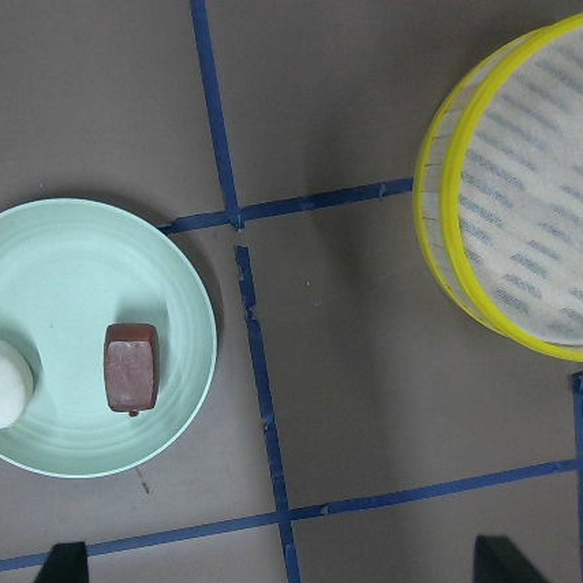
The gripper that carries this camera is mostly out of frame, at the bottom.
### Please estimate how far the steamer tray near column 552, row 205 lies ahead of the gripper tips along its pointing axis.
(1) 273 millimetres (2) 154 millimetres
1

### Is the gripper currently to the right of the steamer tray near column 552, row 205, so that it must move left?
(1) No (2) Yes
1

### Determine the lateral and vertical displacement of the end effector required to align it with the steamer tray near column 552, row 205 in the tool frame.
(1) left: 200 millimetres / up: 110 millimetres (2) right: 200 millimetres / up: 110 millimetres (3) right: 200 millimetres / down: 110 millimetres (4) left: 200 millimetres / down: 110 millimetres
2

